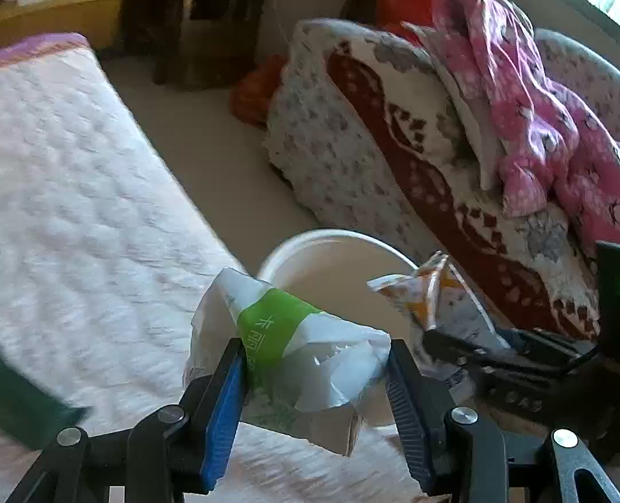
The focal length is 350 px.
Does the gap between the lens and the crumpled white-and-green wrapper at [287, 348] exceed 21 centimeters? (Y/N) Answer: N
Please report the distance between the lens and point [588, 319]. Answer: 51.4 centimeters
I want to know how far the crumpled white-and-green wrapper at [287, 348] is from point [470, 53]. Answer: 71.3 centimeters
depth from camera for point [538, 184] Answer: 60.6 centimeters
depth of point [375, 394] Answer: 11.0 centimeters
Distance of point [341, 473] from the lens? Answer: 19.6 centimeters
